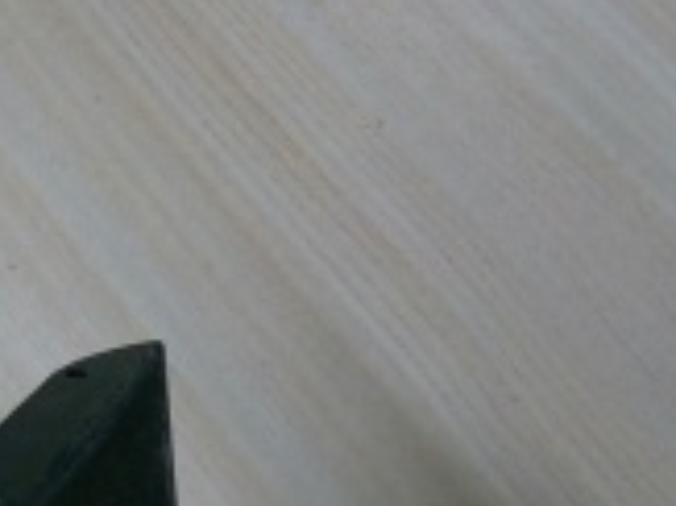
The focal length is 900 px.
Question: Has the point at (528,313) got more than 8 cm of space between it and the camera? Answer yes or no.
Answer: Yes.

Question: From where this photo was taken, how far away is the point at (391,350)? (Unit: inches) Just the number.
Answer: 6

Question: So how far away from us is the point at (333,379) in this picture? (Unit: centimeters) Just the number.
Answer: 15

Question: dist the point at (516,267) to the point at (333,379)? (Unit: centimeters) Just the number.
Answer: 4

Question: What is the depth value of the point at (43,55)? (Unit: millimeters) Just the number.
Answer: 178

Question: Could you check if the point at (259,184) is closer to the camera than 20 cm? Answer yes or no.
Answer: Yes.

